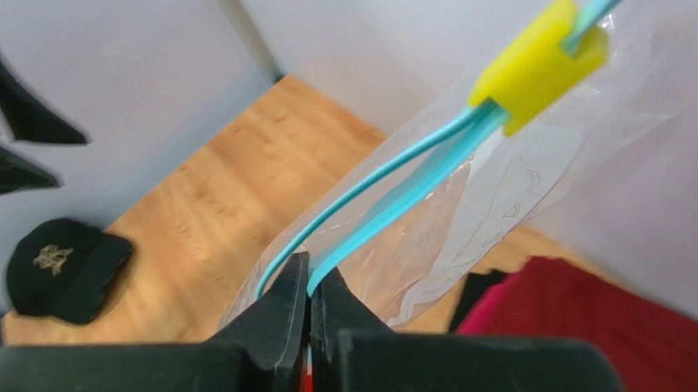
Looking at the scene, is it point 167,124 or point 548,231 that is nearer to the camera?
point 548,231

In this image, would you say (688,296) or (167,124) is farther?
(167,124)

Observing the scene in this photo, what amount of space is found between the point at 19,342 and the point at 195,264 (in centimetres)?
35.9

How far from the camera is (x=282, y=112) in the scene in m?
0.804

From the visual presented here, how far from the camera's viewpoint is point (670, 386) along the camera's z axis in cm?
35.8

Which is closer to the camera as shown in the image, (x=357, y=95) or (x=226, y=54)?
(x=357, y=95)

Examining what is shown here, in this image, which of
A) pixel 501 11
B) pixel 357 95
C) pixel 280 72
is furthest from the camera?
pixel 280 72

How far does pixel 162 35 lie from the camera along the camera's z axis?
73.7cm

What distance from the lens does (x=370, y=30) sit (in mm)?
495

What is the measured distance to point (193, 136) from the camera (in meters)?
0.857

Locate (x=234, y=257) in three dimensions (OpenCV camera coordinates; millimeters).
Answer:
(-172, 91, 642)

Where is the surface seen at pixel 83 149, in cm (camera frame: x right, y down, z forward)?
(-47.4, -8.3, 74.6)

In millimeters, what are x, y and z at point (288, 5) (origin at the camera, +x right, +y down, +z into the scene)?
(-87, -272, 631)

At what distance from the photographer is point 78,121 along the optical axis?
720mm

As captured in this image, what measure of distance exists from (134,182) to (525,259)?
2.309 ft

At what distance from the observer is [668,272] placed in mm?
387

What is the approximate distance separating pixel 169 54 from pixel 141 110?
11.3 cm

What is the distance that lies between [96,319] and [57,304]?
81 mm

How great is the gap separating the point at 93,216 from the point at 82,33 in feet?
1.118

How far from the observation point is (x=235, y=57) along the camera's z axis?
0.836m

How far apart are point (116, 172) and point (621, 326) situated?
2.637ft

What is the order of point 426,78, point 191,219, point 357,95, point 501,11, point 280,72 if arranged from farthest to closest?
1. point 280,72
2. point 191,219
3. point 357,95
4. point 426,78
5. point 501,11

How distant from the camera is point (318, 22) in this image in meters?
0.595
